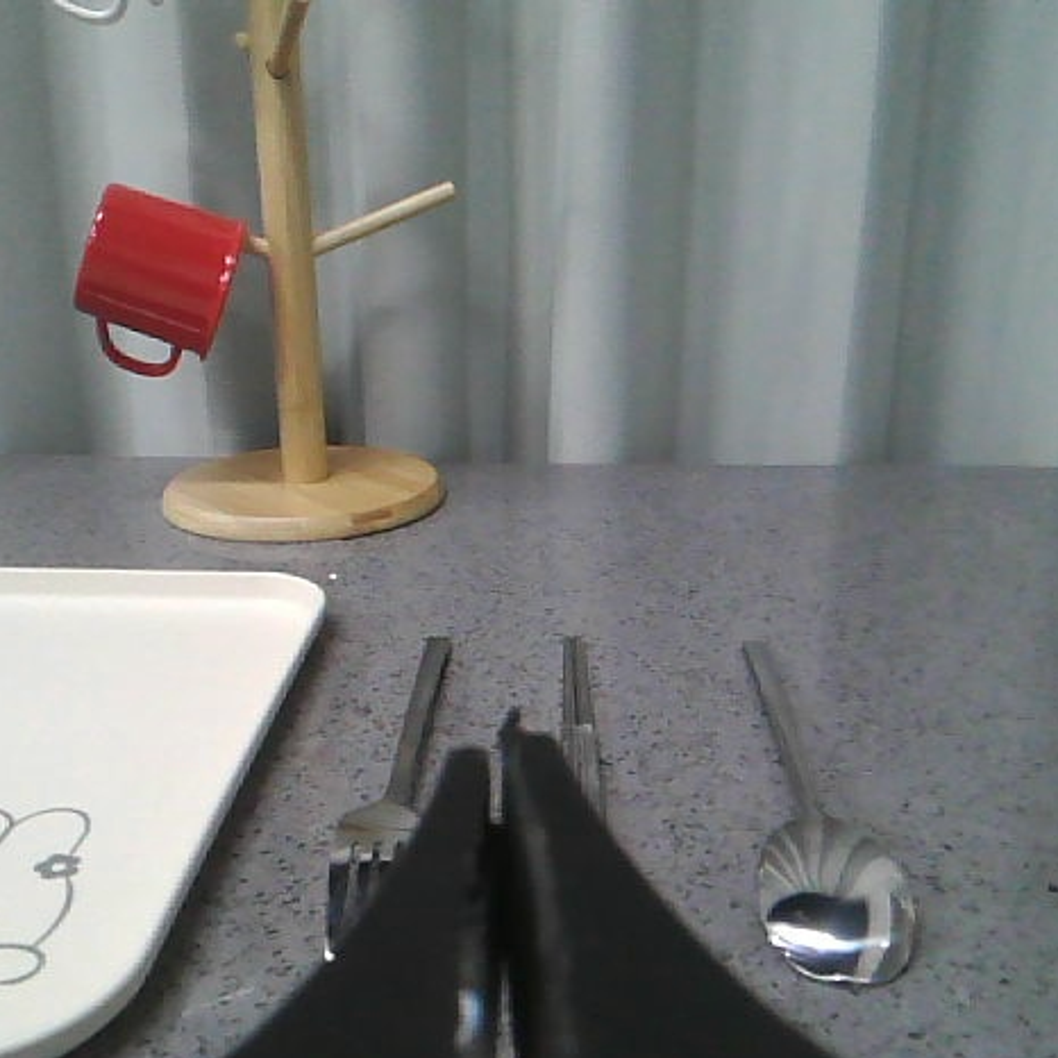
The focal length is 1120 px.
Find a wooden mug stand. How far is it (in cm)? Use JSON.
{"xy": [312, 489], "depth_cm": 59.2}
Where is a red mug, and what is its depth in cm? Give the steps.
Position in the image: (160, 259)
Edge pixels: (81, 262), (224, 308)
Size in pixels = √((224 − 81)² + (308 − 262)²) = 150 px
Actual size ≈ 6.8 cm
Distance from the camera = focal length × actual size ÷ size in pixels = 1120 × 6.8 ÷ 150 = 50.8 cm
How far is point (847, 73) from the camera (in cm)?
60.2
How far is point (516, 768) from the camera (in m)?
0.10
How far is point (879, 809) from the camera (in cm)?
32.4
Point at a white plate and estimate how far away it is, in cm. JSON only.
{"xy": [7, 754], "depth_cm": 35.4}
